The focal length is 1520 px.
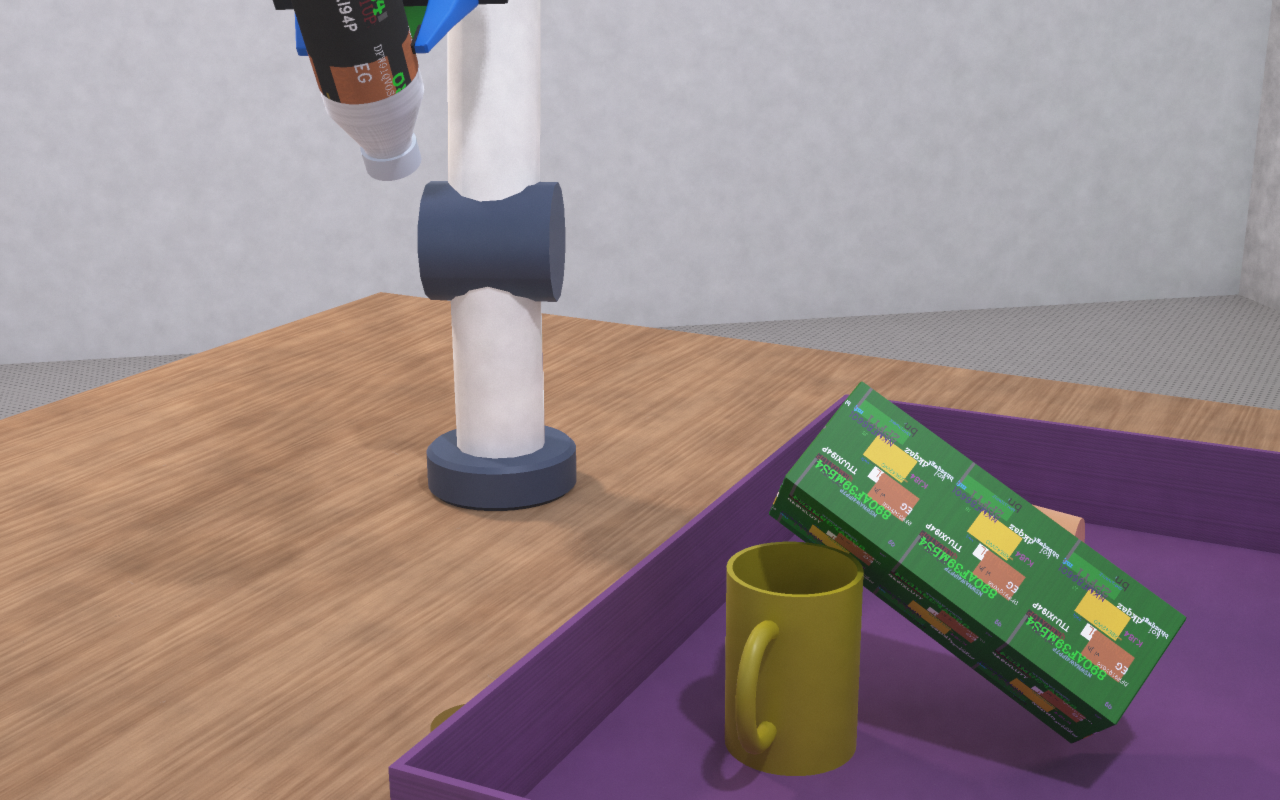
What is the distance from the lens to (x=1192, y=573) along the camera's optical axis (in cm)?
102.1

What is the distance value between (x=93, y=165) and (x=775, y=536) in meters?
3.38

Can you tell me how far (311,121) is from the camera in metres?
4.06

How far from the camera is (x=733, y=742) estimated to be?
79.9cm

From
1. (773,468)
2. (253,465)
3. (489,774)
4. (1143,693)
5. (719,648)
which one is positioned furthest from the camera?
(253,465)

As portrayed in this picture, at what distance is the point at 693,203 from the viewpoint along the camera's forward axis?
4.33 metres

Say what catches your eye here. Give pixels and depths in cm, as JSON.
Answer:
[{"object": "bottle", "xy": [367, 77], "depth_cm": 74.3}, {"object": "box", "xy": [977, 566], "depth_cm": 76.4}]

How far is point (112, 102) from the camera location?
3945 mm

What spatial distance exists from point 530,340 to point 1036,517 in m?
0.47

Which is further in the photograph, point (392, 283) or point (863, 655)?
point (392, 283)

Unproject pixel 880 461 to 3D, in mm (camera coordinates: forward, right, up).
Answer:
(781, 124, -32)

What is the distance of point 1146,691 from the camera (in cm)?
86.6

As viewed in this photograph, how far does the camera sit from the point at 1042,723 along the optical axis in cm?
83.2

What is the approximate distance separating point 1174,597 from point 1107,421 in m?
0.38

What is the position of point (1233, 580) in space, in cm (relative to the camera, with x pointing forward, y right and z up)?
(101.0, 39.4, -12.0)

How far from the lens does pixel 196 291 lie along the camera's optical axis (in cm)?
412.9

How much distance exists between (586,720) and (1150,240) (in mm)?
4185
